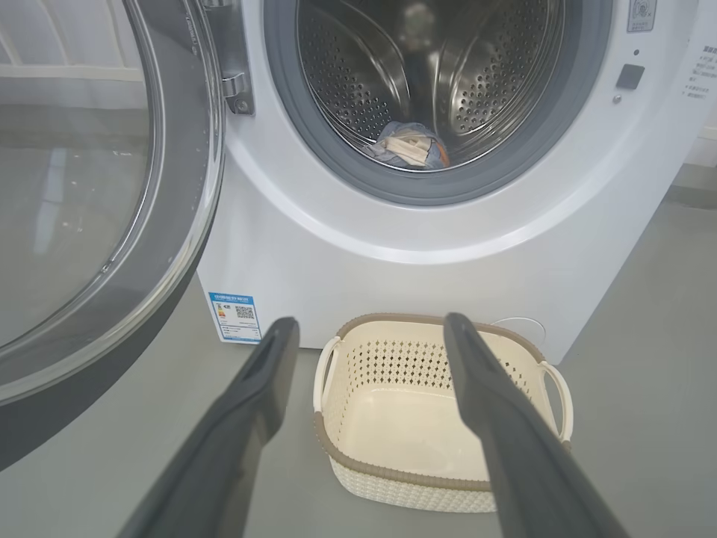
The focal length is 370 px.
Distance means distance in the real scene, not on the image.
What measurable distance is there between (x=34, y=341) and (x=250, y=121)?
273 mm

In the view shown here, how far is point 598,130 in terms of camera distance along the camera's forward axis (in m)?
0.361

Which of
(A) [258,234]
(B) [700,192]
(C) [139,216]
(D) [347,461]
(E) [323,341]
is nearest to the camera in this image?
(C) [139,216]

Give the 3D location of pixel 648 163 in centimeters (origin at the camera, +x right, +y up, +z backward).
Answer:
(31.2, 11.4, -35.9)

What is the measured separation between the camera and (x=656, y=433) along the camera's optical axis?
0.494 metres

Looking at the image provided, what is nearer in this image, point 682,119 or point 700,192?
point 682,119

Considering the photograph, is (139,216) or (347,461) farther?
(347,461)

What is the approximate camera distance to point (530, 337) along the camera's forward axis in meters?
0.538

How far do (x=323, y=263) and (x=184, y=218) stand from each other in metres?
0.240

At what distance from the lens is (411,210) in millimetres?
439

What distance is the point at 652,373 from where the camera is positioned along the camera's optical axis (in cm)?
57.6

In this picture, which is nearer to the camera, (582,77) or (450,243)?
(582,77)

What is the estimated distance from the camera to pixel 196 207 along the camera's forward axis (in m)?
0.244

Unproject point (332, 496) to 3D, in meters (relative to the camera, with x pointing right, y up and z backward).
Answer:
(-0.031, -0.279, -0.447)

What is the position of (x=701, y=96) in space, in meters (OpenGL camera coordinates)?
(0.335, 0.169, -0.315)

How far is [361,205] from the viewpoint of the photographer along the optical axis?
439 mm

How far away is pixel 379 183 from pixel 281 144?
11.7 centimetres

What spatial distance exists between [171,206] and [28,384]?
14.1 cm

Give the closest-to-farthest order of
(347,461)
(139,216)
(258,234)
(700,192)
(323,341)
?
(139,216), (347,461), (258,234), (323,341), (700,192)

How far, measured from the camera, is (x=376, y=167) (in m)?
0.425

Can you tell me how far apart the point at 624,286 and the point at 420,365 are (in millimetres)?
547

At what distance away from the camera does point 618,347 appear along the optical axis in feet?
2.039

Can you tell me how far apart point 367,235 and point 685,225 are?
1089mm
